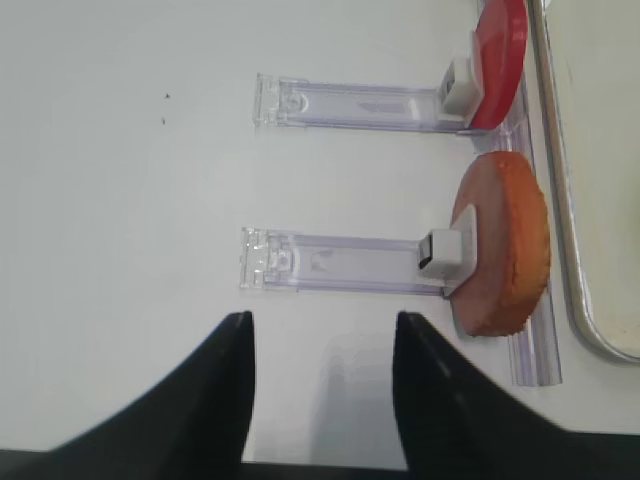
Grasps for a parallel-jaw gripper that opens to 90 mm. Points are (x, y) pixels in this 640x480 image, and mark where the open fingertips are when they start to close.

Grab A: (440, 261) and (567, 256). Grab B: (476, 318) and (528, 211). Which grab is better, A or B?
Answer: A

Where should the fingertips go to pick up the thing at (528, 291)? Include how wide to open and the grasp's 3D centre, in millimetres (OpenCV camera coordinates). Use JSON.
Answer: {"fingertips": [[447, 222], [552, 226]], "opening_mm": 52, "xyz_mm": [88, 3, 243]}

